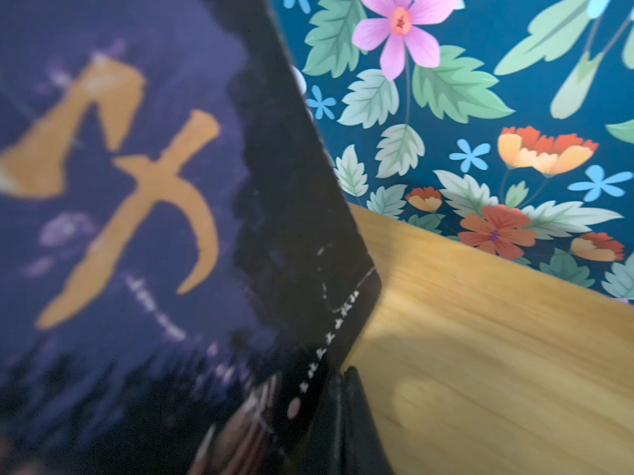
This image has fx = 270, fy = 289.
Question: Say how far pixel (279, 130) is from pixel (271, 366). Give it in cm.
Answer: about 5.9 centimetres

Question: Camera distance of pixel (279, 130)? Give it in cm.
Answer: about 6.8 centimetres

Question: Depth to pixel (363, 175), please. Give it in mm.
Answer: about 305 millimetres

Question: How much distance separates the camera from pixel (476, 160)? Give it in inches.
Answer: about 9.0 inches

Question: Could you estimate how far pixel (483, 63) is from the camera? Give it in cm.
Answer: about 17.6 centimetres

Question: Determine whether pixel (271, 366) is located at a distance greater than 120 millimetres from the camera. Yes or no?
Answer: no

